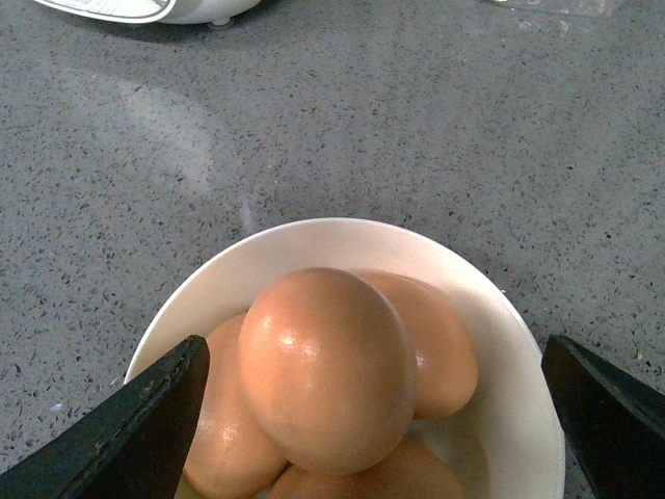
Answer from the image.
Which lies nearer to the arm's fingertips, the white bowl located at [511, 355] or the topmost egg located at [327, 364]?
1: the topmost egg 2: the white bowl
1
